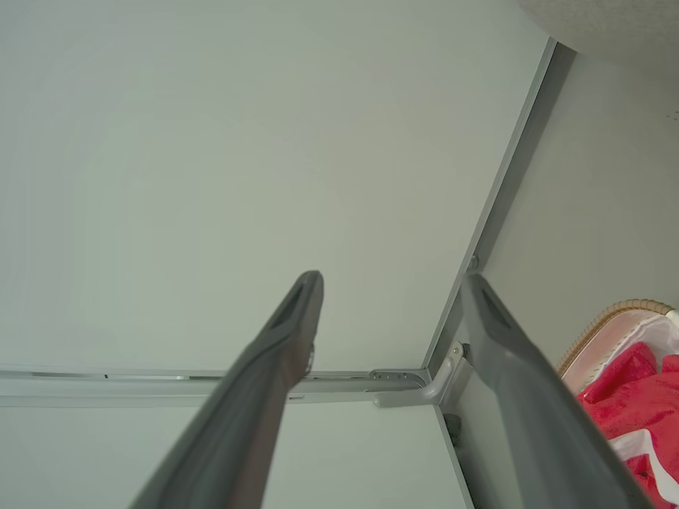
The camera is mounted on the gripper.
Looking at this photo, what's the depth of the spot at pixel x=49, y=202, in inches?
The spot at pixel x=49, y=202 sits about 26.3 inches away.
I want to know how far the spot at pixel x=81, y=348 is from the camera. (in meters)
Close to 0.864 meters.
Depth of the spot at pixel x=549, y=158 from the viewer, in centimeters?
Estimated at 65.5 centimeters.
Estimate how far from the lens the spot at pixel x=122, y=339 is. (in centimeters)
The spot at pixel x=122, y=339 sits about 85.7 centimeters away.
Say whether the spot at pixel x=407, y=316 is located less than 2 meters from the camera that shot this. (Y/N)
Y.
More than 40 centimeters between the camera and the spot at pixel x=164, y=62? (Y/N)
Y.
